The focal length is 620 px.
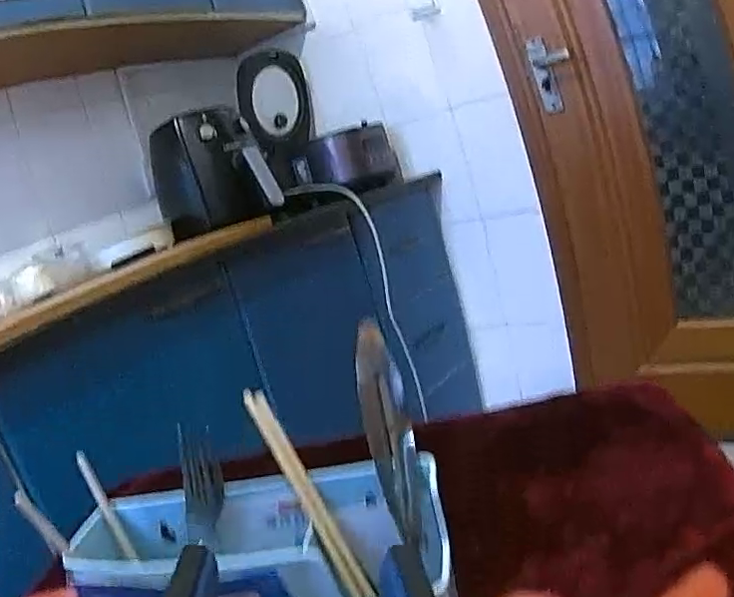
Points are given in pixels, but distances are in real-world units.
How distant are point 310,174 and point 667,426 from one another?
119.1cm

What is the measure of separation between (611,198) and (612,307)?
27.0 centimetres

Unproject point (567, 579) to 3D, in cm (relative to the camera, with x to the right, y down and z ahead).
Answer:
(12.1, 15.7, 31.5)

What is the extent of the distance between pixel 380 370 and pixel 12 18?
3.512 feet

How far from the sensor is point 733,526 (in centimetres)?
30.4

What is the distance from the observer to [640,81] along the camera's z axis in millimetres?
1237

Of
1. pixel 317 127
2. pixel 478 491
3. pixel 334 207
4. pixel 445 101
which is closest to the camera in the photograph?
pixel 478 491

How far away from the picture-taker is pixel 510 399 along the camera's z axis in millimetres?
1702

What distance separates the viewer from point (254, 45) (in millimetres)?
1721

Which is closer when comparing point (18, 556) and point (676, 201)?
point (18, 556)

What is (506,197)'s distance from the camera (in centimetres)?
153.1

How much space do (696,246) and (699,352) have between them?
0.841 feet

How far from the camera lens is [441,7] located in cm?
143.6

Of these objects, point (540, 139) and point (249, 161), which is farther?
point (540, 139)

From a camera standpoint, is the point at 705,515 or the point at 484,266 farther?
the point at 484,266

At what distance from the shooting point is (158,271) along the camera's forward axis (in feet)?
2.88

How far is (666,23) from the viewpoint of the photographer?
1159 mm

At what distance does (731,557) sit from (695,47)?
4.056 ft

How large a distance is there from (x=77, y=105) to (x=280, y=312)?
0.78 m

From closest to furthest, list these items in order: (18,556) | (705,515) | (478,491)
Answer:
(705,515) < (478,491) < (18,556)

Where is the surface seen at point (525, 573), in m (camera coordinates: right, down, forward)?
(0.099, 0.160, 0.332)

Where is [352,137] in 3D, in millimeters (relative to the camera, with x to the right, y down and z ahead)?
(-29, -395, 1464)

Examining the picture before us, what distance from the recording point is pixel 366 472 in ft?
0.95
